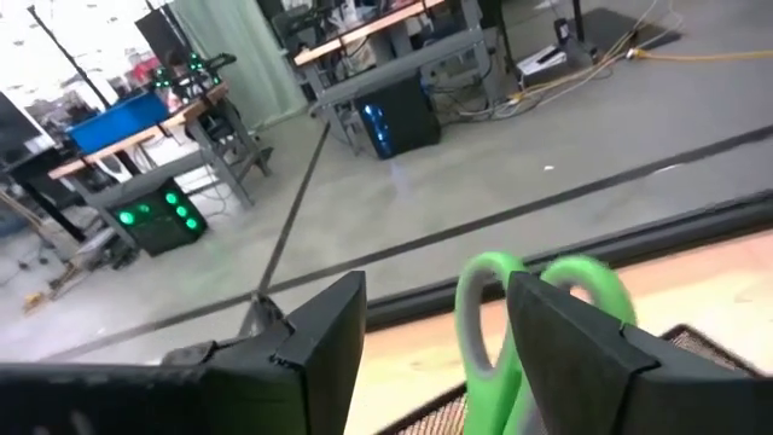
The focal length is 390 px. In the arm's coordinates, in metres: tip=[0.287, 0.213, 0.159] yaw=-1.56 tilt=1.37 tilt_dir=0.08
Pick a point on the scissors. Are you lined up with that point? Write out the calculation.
Scissors: pixel (500, 399)
Spot straight below the gripper: (473, 416)
Gap right in the image: about 0.011 m
Gap up in the image: about -0.001 m
Image right, in the arm's axes = (cos(yaw), sin(yaw)) = (cos(-1.56), sin(-1.56)) = (0.011, -1.000)
Image up, in the arm's axes = (-sin(yaw), cos(yaw)) = (1.000, 0.011)
Move = gap right * image right + gap up * image up = 0.011 * (0.011, -1.000) + (-0.001) * (1.000, 0.011) = (-0.001, -0.011) m
Goal = tip + move = (0.287, 0.213) + (-0.001, -0.011) = (0.286, 0.202) m
Distance to move = sqrt((-0.001)^2 + (-0.011)^2) = 0.011 m
Lined up (within 0.02 m)? 0.011 < 0.02, so yes
